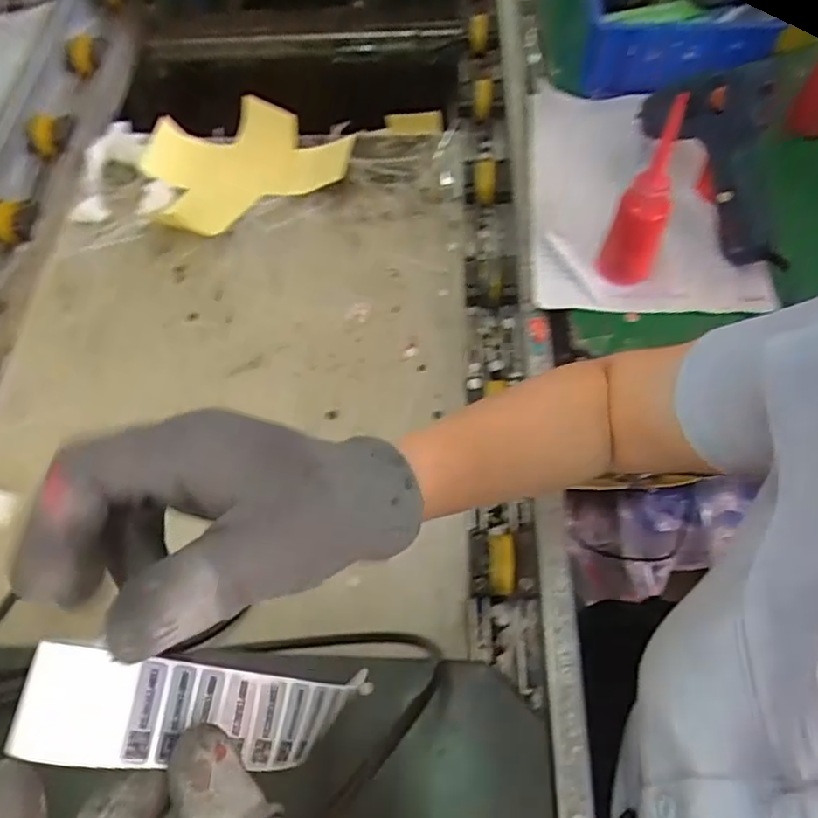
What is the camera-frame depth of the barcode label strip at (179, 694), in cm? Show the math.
Opposite edges: (27, 676), (367, 694)
True size across the view ≈ 11.5 cm
Size in the image = √((367 − 27)² + (694 − 676)²) = 340 px
Focal length ≈ 630 px
Distance = focal length × true size / size in the image = 630 × 11.5 / 340 = 21.3 cm
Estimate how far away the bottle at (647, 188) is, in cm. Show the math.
Opposite edges: (680, 94), (618, 284)
True size across the view ≈ 16.0 cm
Size in the image = √((680 − 618)² + (284 − 94)²) = 200 px
Distance = focal length × true size / size in the image = 630 × 16.0 / 200 = 50.4 cm
